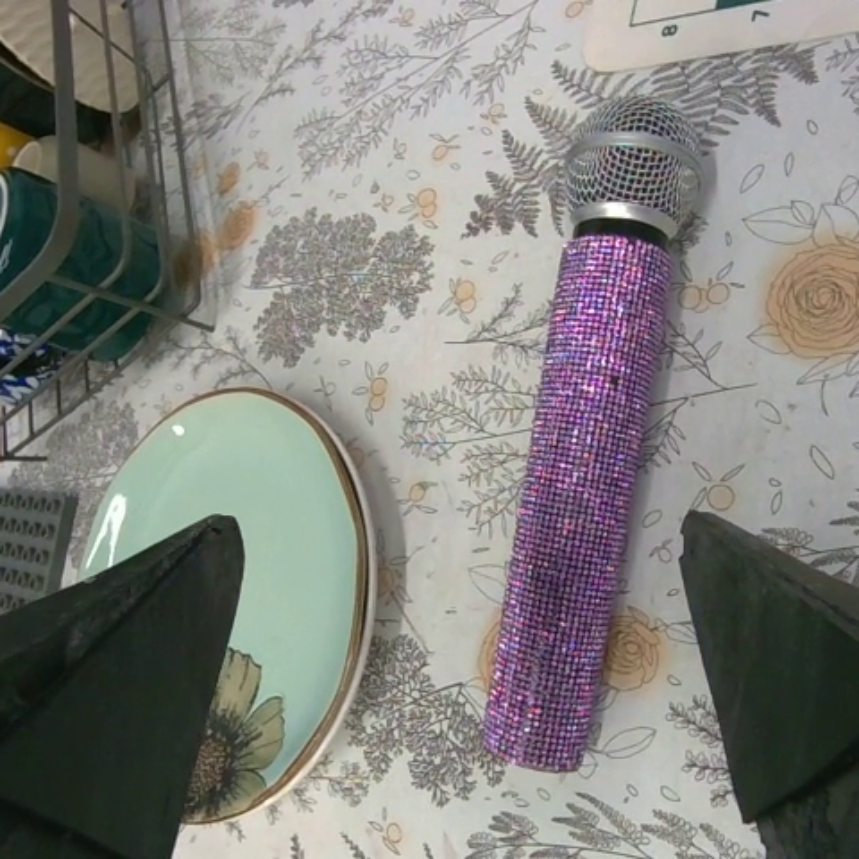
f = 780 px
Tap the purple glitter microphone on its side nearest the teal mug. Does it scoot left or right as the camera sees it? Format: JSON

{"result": "right"}

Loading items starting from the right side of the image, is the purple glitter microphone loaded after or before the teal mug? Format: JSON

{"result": "before"}

